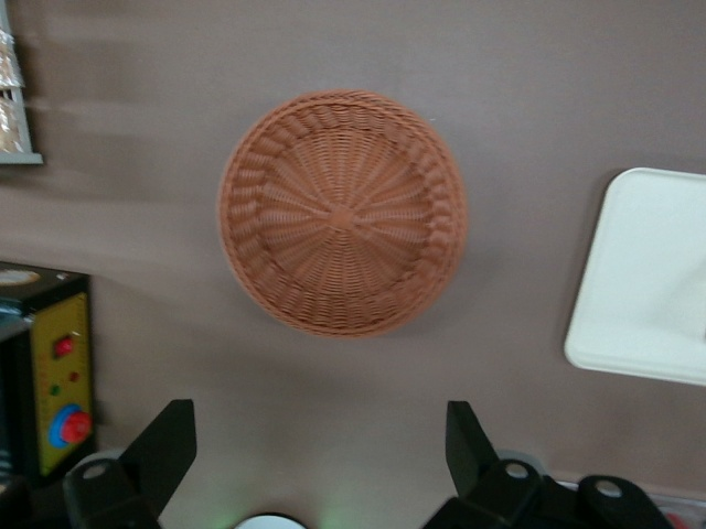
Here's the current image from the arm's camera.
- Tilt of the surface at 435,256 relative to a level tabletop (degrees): 55°
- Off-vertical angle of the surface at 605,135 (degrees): 90°
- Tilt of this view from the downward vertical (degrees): 15°
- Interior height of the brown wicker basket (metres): 0.048m
